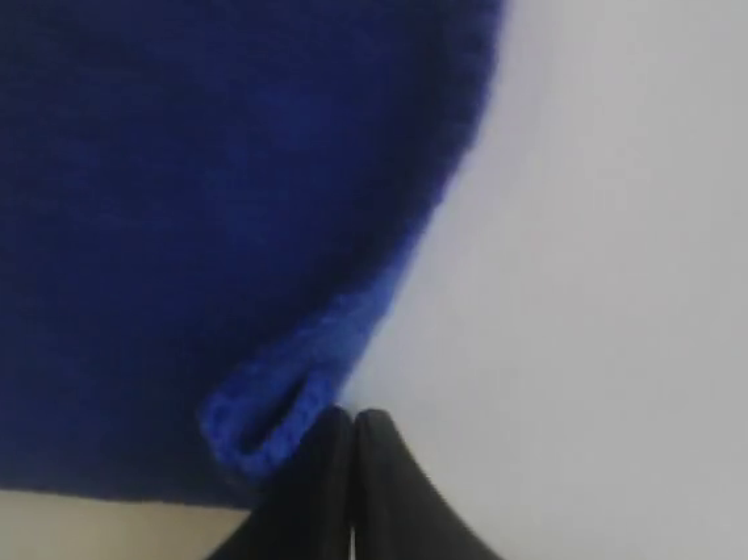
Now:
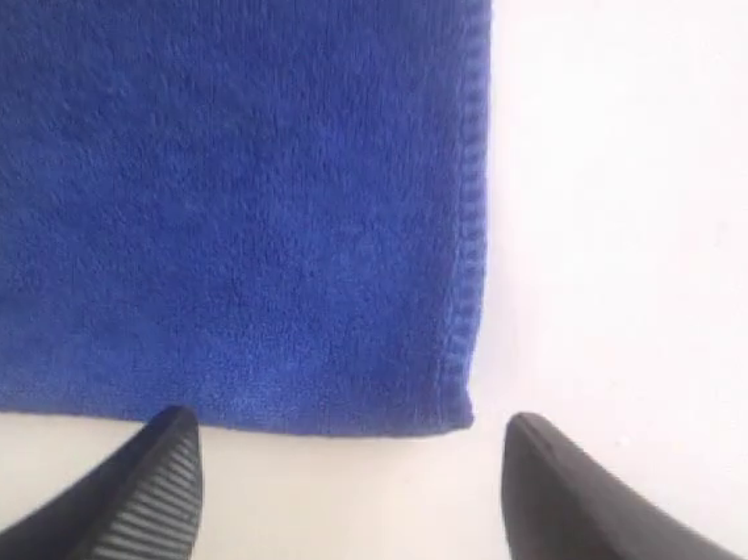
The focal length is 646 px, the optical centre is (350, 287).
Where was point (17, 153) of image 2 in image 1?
out of view
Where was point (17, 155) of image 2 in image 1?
out of view
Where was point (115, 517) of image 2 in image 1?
on the gripper
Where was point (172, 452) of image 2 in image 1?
on the gripper
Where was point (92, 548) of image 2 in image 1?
on the gripper
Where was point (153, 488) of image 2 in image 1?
on the gripper
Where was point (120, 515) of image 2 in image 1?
on the gripper
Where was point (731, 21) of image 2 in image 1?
out of view
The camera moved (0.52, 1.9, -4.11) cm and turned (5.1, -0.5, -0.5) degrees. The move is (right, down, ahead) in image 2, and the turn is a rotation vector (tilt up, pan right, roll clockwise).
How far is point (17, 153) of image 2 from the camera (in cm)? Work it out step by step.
In image 1: out of view, so can't triangulate
Estimated depth ≈ 15.1 cm
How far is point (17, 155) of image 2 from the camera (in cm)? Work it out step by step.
In image 1: out of view, so can't triangulate
Estimated depth ≈ 15.1 cm
